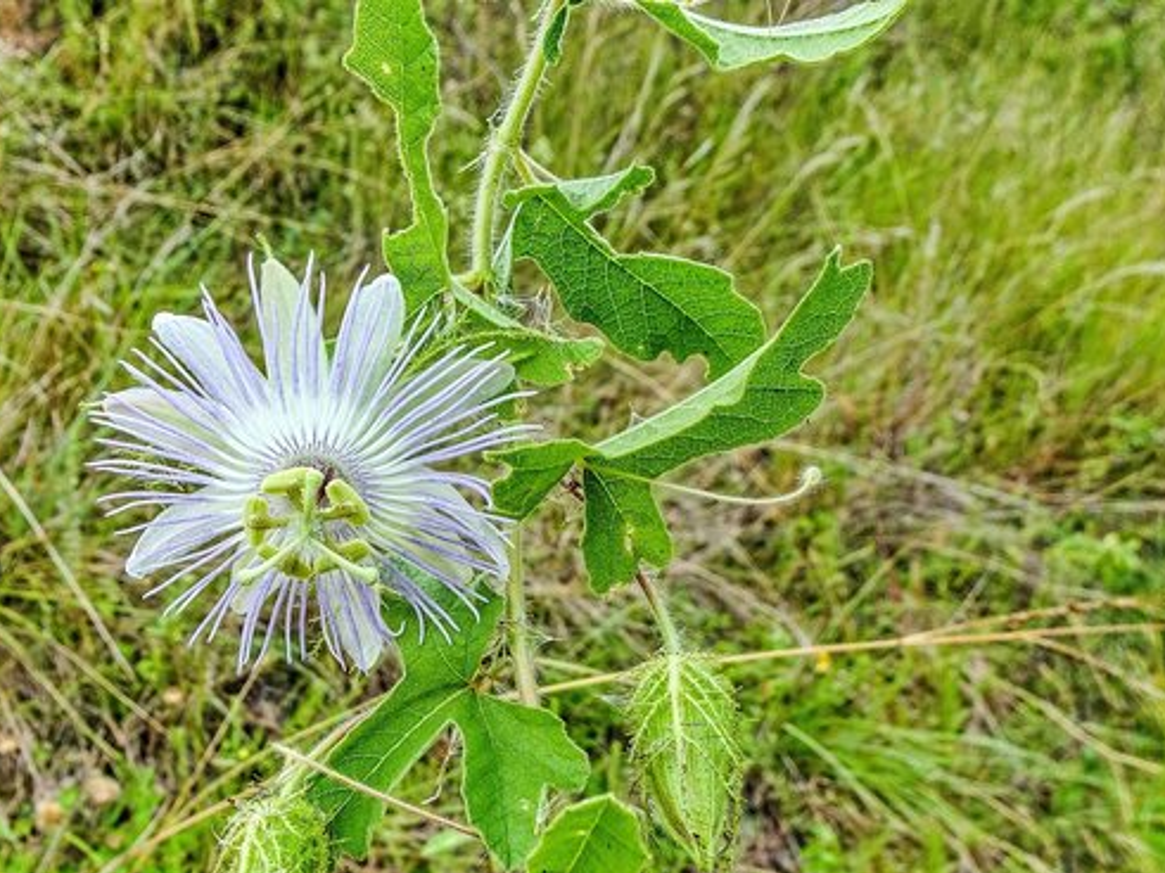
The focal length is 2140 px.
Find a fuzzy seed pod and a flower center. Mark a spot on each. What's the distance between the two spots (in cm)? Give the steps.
Fuzzy seed pod: pixel (689, 753), depth: about 30.8 cm
Flower center: pixel (307, 527), depth: about 29.8 cm
Offset in the image plane: about 6.4 cm
Depth offset = 30.8 - 29.8 = 1.0 cm
Straight-line distance = sqrt(offset in the image plane^2 + depth offset^2) = sqrt(6.4^2 + 1.0^2) = 6.5 cm
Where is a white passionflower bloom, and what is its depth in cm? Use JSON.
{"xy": [307, 466], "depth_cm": 32.1}
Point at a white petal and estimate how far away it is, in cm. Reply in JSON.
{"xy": [290, 330], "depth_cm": 31.5}
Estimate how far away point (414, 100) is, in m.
0.307
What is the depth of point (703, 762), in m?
0.308
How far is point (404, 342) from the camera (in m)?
0.310
